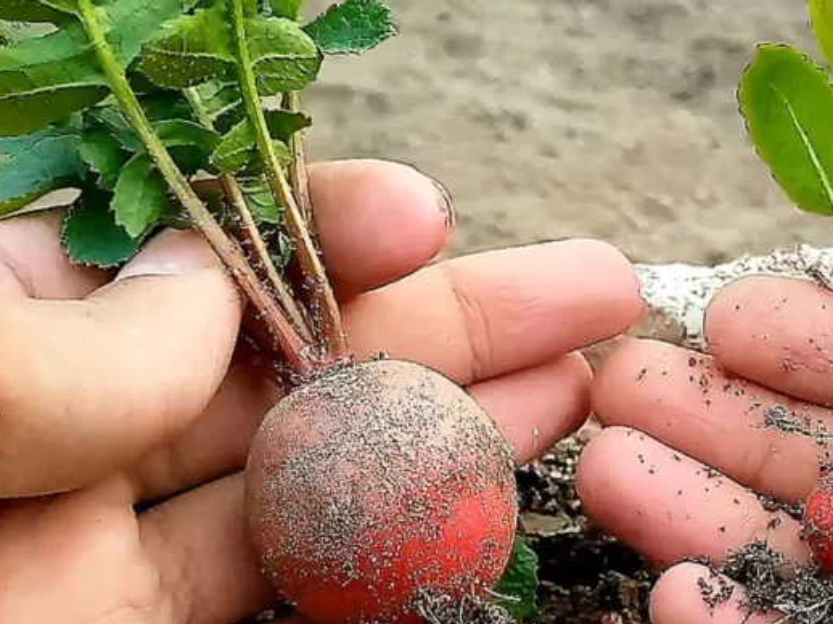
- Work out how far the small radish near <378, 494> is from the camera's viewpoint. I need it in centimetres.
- 25.6cm
